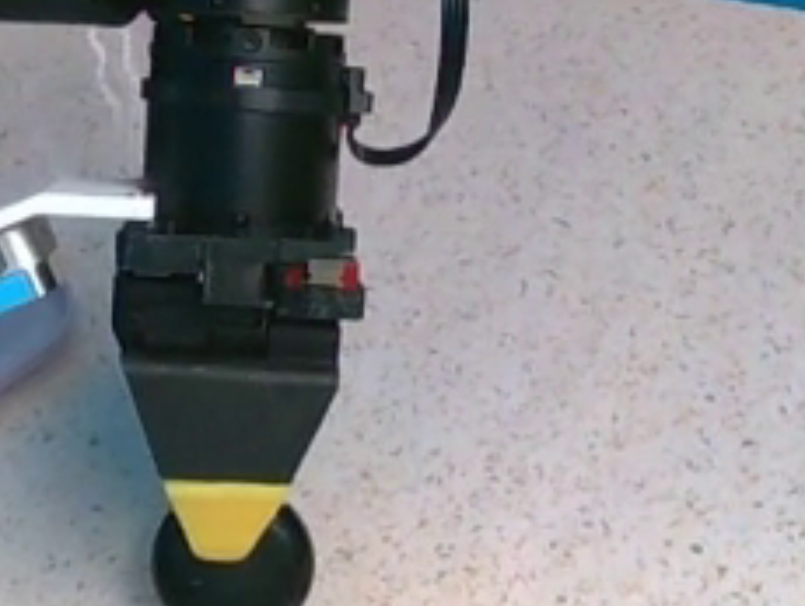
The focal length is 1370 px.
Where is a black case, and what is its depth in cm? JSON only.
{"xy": [236, 583], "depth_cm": 40.1}
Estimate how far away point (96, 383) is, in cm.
51.8
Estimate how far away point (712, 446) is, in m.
0.458
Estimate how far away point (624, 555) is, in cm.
42.9
